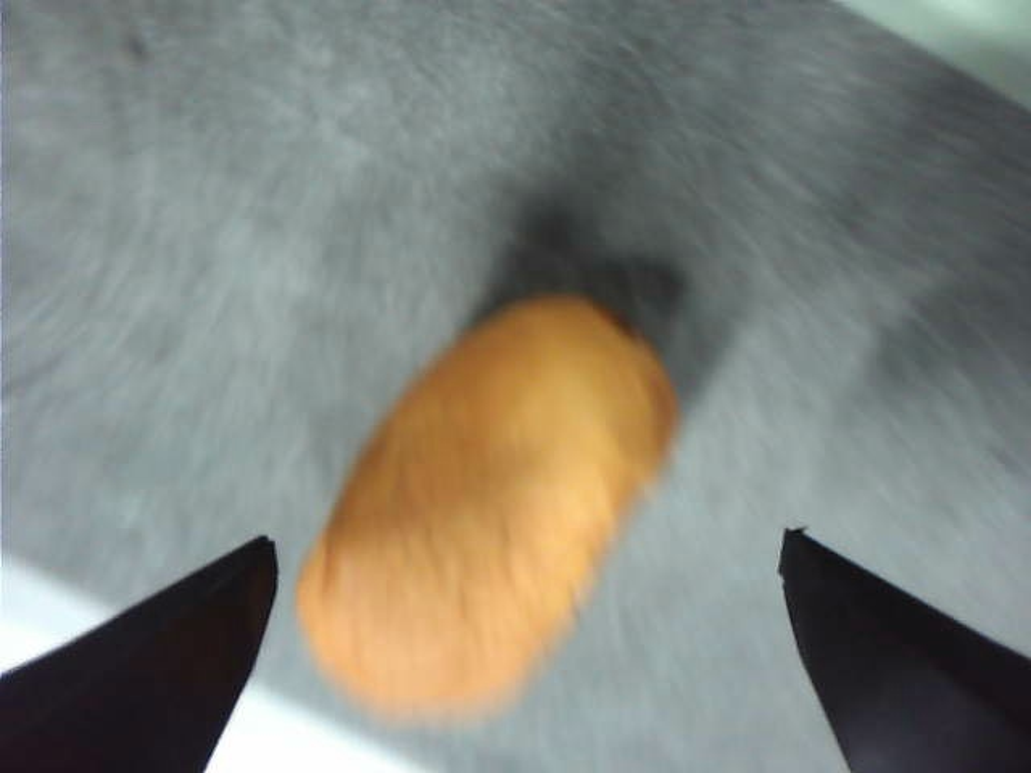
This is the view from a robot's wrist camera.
To fit around the potato, the fingers should spread two inches.
End to end, the potato spans about three inches.
Seen from the camera, the potato lies at a depth of five inches.
